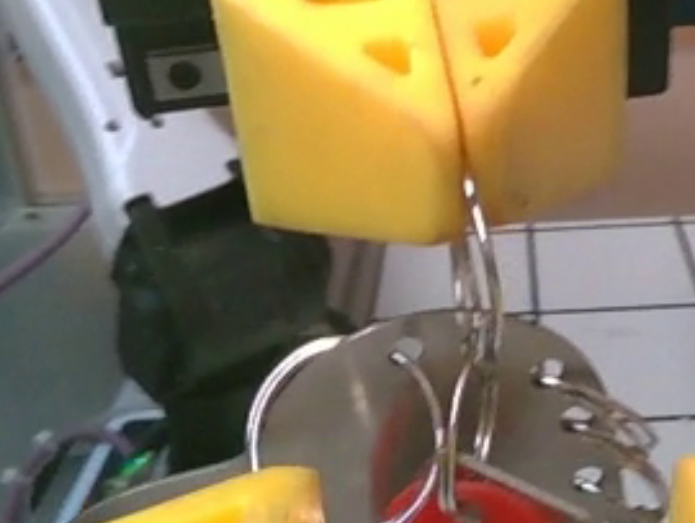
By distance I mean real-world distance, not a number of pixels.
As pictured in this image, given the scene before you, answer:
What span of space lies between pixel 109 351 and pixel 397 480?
1.723 feet

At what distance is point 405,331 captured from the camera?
123 mm

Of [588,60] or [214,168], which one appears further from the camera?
[214,168]

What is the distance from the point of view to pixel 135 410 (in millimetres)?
577

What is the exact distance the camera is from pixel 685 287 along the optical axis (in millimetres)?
606

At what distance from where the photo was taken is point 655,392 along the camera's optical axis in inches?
20.75

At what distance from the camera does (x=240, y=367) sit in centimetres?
43.6

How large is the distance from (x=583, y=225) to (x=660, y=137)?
0.348 feet

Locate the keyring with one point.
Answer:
(474,307)

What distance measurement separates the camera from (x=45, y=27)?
45.1 centimetres

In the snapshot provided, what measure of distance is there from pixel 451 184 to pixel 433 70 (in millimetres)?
12

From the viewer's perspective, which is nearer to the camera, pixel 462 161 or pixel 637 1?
pixel 462 161

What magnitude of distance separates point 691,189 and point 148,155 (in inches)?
16.99

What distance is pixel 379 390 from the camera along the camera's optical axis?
124 millimetres

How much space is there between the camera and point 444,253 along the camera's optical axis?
67.7 cm

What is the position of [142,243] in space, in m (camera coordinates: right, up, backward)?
(-0.082, 0.008, -0.427)

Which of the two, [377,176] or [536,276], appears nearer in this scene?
[377,176]

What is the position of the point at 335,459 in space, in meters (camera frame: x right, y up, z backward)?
(-0.001, -0.024, -0.127)
